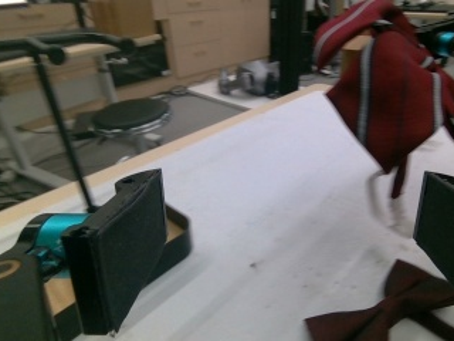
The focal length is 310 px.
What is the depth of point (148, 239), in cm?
8.2
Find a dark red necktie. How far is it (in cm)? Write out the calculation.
Pixel: (396, 97)
Edge pixels: (347, 123), (437, 65)
Apparent size = √((437 - 347)² + (123 - 65)²) = 107 px
Real size ≈ 6.9 cm
Depth = focal length · real size / apparent size = 310 · 6.9 / 107 = 20.0 cm
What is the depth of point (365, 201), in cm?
35.8
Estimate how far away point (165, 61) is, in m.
2.779
